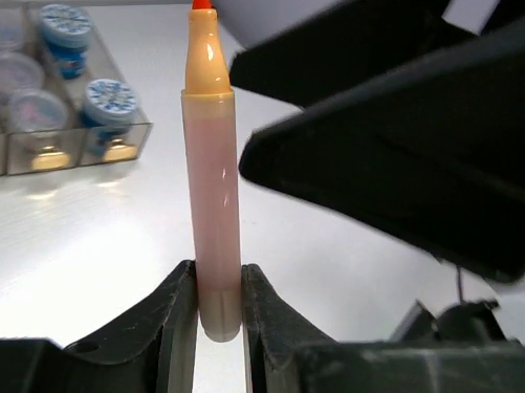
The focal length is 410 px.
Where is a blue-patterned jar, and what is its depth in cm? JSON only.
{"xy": [64, 25], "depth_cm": 50.6}
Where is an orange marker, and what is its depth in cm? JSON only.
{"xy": [209, 110], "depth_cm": 10.1}
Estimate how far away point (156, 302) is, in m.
0.10
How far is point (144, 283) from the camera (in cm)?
44.5
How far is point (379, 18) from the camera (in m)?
0.16
